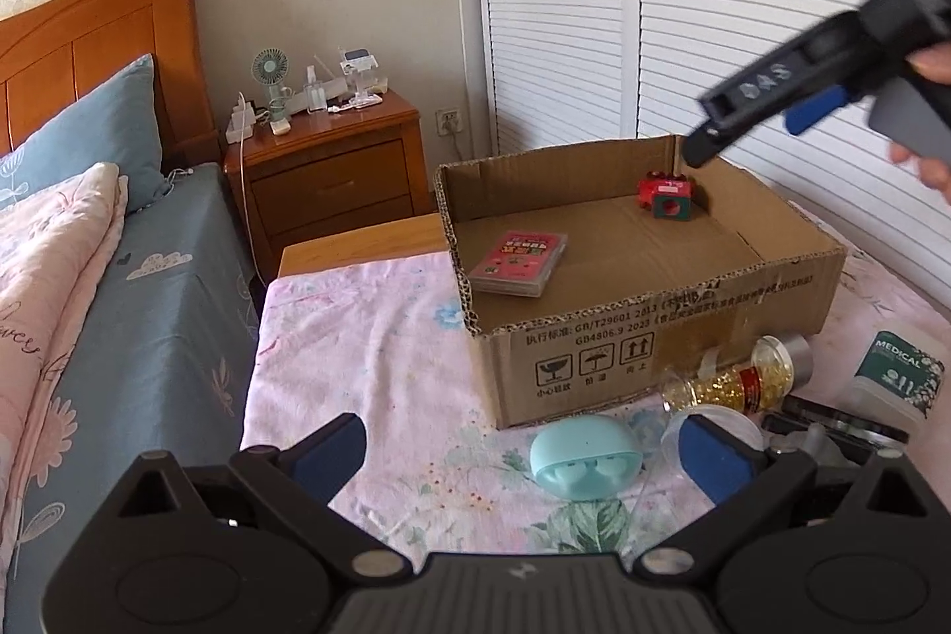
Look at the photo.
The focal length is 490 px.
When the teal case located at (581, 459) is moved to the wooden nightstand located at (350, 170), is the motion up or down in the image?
up
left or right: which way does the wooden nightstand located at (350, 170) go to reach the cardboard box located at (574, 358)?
right
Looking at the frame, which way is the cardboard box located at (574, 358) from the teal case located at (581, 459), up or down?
up
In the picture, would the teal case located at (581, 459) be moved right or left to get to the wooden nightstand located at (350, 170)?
left
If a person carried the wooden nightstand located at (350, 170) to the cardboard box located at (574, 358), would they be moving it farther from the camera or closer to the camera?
closer
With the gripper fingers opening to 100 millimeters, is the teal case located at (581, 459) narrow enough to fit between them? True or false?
true
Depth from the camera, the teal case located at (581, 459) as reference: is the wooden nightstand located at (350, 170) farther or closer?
farther
